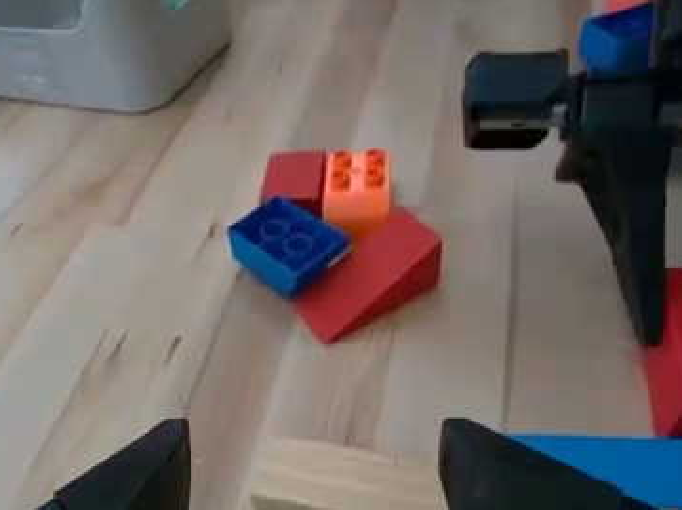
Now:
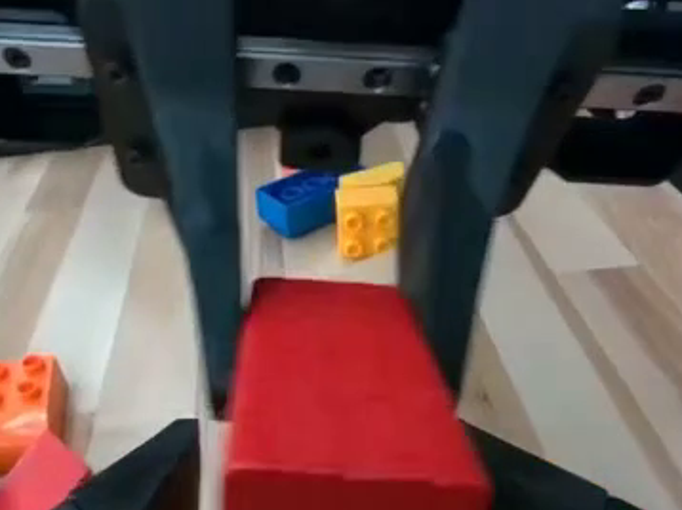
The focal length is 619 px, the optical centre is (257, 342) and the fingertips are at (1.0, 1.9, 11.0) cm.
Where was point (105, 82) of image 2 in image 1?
out of view
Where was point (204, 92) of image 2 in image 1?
out of view
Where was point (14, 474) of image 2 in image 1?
[366, 240]
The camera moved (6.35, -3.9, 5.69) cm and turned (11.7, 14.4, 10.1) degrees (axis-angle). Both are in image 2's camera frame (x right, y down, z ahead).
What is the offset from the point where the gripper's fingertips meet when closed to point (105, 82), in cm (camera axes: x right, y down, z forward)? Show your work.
In image 1: out of view, so can't triangulate
Depth ≈ 12.7 cm
Right of the camera = (x - centre x) · depth / focal length = (105 - 257) · 12.7 / 619 = -3.1 cm
Down from the camera = (y - centre y) · depth / focal length = (82 - 342) · 12.7 / 619 = -5.3 cm
From the fingertips = (right, down, depth) - fingertips = (-3.1, -5.3, 12.7) - (1.0, 1.9, 11.0) = (-4.1, -7.2, 1.7) cm
Between the fingers? no
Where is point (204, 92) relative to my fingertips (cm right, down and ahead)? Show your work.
In image 1: out of view, so can't triangulate
Depth ≈ 11.1 cm
Right of the camera = (x - centre x) · depth / focal length = (204 - 257) · 11.1 / 619 = -1.0 cm
Down from the camera = (y - centre y) · depth / focal length = (92 - 342) · 11.1 / 619 = -4.5 cm
From the fingertips = (right, down, depth) - fingertips = (-1.0, -4.5, 11.1) - (1.0, 1.9, 11.0) = (-2.0, -6.4, 0.1) cm
Between the fingers? no
